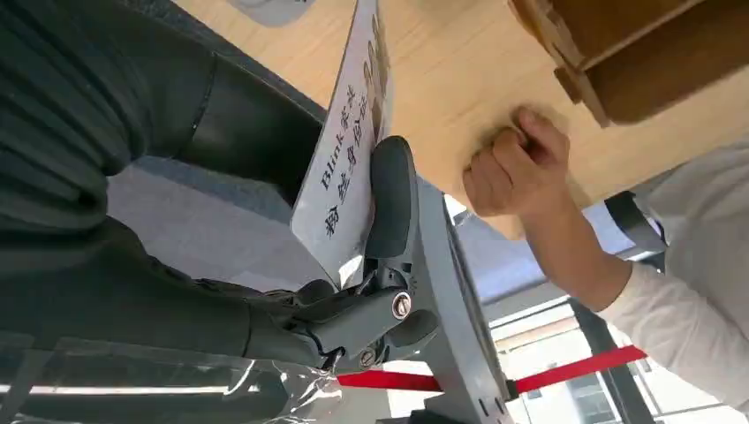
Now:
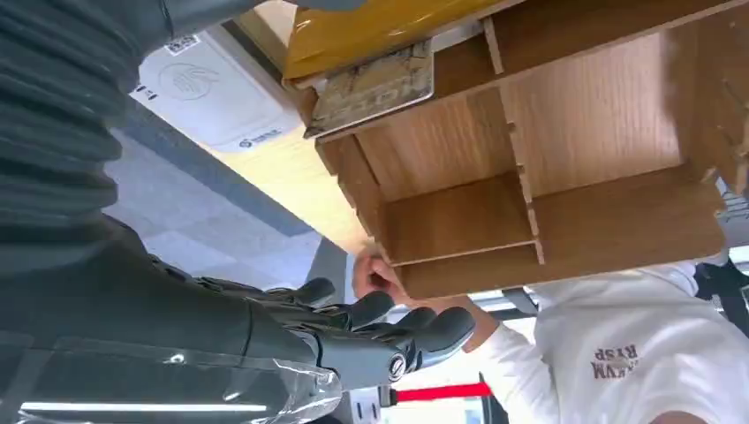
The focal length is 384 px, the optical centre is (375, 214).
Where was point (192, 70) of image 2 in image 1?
out of view
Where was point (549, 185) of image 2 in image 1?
out of view
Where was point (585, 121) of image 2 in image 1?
out of view
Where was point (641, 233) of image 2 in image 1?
out of view
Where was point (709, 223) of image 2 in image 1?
out of view
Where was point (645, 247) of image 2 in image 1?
out of view
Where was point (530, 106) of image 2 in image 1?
out of view
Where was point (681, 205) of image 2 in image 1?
out of view
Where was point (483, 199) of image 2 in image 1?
out of view
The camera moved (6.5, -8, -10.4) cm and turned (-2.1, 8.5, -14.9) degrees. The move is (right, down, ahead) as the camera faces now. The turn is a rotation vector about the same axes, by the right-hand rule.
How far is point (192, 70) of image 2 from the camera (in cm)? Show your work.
In image 1: out of view, so can't triangulate
Depth by eye ≈ 23.1 cm
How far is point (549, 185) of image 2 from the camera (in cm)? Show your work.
In image 1: out of view, so can't triangulate
Depth by eye ≈ 26.9 cm
